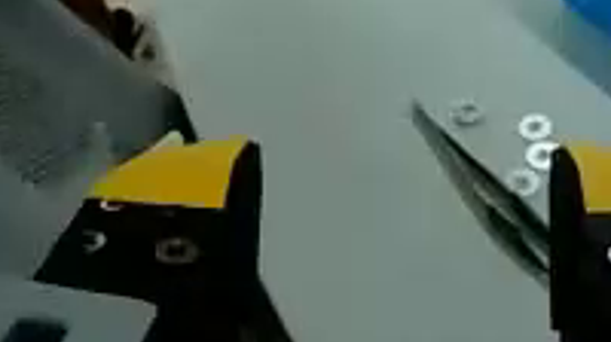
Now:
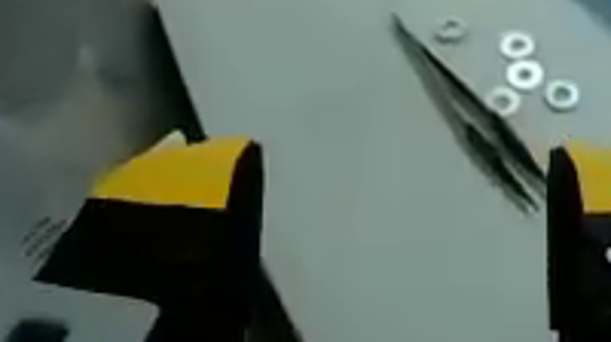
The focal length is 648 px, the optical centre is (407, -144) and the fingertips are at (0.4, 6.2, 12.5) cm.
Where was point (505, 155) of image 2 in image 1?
[526, 234]
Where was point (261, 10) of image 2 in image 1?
[277, 92]
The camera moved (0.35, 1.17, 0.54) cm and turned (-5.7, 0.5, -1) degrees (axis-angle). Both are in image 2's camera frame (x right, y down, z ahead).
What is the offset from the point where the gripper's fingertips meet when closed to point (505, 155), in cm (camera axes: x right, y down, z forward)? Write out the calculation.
Same point in image 1: (526, 234)
Lens distortion: too large to triangulate
Depth by eye ≈ 23.8 cm
Right of the camera ≈ 4.0 cm
Down from the camera ≈ 12.0 cm
From the fingertips = (right, down, depth) − fingertips = (4.0, 12.0, 23.8) − (0.4, 6.2, 12.5) = (3.6, 5.8, 11.3) cm
Is that point where the fingertips would close? no
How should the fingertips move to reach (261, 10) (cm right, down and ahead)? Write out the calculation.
Same point in image 1: (277, 92)
Lens distortion: too large to triangulate
Depth by eye ≈ 32.4 cm
Right of the camera ≈ -7.6 cm
Down from the camera ≈ 8.0 cm
From the fingertips = (right, down, depth) − fingertips = (-7.6, 8.0, 32.4) − (0.4, 6.2, 12.5) = (-8.0, 1.8, 19.9) cm
Is that point where the fingertips would close? no
